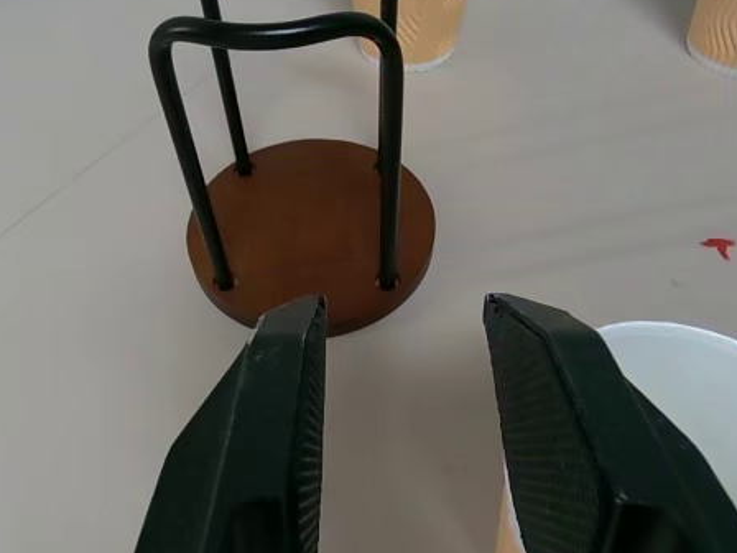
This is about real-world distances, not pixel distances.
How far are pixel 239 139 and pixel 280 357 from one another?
22.6 centimetres

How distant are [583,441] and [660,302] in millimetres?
214

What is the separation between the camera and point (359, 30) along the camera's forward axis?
16.9cm

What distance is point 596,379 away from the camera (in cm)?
7.3

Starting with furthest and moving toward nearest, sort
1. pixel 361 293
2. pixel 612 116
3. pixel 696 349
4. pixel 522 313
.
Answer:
pixel 612 116 → pixel 361 293 → pixel 696 349 → pixel 522 313

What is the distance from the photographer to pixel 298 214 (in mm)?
284

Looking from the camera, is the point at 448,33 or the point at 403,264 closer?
the point at 403,264

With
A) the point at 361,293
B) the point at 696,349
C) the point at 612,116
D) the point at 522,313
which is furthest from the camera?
the point at 612,116

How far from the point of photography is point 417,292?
0.268 meters

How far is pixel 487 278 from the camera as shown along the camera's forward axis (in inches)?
10.63

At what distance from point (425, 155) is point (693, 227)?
12.2 centimetres

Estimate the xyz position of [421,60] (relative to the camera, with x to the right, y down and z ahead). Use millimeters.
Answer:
(28, -117, 349)

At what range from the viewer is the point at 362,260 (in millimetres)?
266

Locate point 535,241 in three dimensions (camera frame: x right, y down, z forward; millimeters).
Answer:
(71, -15, 280)

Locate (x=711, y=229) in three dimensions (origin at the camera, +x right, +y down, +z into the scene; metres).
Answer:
(0.146, -0.020, 0.282)

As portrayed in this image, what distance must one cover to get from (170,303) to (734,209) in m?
0.247

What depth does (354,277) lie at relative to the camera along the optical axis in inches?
10.29

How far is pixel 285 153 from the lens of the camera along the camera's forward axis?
30.8 centimetres

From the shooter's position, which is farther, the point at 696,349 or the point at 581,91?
the point at 581,91

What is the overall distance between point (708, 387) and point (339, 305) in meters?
0.140

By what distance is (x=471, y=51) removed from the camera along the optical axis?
1.195ft

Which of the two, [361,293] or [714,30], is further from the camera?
[714,30]

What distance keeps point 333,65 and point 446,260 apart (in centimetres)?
14.9
